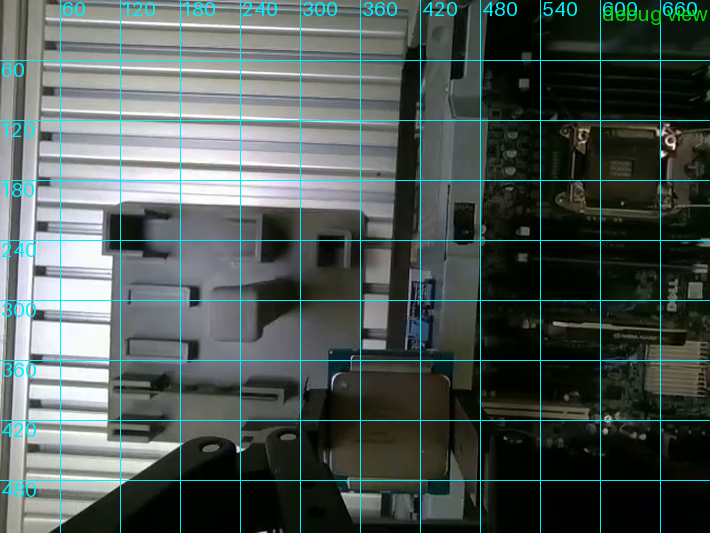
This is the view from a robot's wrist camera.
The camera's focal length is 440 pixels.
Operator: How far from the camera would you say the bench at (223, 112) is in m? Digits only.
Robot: 0.382
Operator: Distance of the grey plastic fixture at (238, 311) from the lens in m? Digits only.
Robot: 0.238
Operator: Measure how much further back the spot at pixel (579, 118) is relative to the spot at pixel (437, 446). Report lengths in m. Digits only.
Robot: 0.195
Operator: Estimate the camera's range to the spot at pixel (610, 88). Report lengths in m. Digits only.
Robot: 0.350
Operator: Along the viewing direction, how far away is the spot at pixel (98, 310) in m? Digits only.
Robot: 0.388
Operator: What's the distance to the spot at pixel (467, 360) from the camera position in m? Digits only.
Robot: 0.208
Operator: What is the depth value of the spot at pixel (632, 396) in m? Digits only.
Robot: 0.357
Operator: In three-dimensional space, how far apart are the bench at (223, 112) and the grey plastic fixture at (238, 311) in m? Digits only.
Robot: 0.221
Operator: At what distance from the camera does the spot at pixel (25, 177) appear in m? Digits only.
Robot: 0.386
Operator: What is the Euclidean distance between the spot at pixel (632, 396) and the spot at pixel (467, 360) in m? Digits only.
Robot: 0.236
